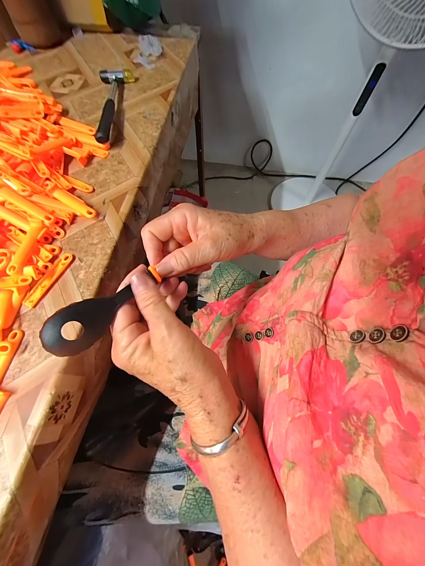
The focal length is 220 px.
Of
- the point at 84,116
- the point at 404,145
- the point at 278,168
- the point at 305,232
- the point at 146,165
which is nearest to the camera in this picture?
the point at 305,232

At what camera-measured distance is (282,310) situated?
0.243 metres

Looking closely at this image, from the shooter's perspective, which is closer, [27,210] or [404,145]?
[27,210]

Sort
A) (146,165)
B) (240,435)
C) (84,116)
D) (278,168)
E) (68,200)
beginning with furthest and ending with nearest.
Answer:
1. (278,168)
2. (84,116)
3. (146,165)
4. (68,200)
5. (240,435)

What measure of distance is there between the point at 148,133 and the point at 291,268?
13.79 inches

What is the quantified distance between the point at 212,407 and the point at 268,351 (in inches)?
3.65

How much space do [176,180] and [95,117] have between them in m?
1.121

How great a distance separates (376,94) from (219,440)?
1256mm

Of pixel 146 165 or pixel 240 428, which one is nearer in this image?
pixel 240 428

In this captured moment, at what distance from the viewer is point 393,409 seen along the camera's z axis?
127mm

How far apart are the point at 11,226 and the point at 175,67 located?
0.511 meters

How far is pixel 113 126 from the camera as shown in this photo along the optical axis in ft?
1.316

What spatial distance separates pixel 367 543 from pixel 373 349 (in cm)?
9.9

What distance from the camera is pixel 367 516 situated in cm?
11.9

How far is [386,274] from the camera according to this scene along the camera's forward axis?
168 millimetres

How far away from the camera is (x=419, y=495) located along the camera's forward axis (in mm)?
108

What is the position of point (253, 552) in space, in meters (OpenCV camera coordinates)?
(0.028, 0.184, 0.152)

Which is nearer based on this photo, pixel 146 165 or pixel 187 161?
pixel 146 165

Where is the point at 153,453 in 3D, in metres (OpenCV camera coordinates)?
(-0.093, 0.266, 0.348)

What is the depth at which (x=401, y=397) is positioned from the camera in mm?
122

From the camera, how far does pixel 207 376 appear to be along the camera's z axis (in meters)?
0.173

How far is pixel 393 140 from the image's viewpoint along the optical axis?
104.6cm

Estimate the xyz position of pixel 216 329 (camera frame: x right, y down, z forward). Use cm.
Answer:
(0.7, 8.3, 40.0)
